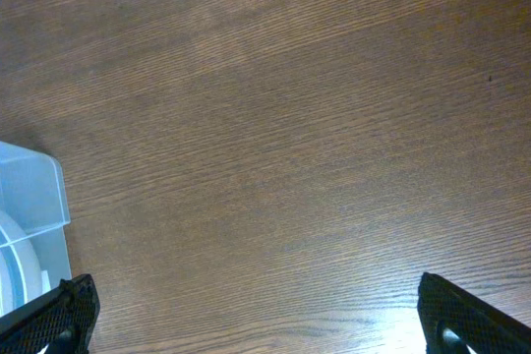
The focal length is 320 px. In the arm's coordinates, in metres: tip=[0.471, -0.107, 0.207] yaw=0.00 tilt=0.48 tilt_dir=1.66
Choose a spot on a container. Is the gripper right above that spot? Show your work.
Container: at (3, 259)
Going straight down, the gripper lands at: (262, 222)
Gap right in the picture ~ -0.213 m
Gap up in the picture ~ -0.026 m
Picture right, in the arm's axes = (cos(yaw), sin(yaw)) = (cos(0.00), sin(0.00)) = (1.000, 0.000)
Picture up, in the arm's axes = (-sin(yaw), cos(yaw)) = (0.000, 1.000)
Move = gap right * picture right + gap up * picture up = -0.213 * (1.000, 0.000) + (-0.026) * (0.000, 1.000) = (-0.213, -0.026) m
Target = tip + move = (0.471, -0.107) + (-0.213, -0.026) = (0.258, -0.133) m
Length of the move = sqrt((-0.213)**2 + (-0.026)**2) = 0.215 m
Lined up (within 0.02 m)? 0.215 >= 0.02, so no
